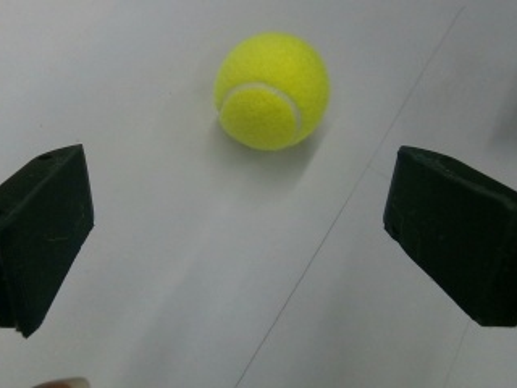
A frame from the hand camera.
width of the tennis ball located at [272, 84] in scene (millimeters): 62
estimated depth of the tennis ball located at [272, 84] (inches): 6.9
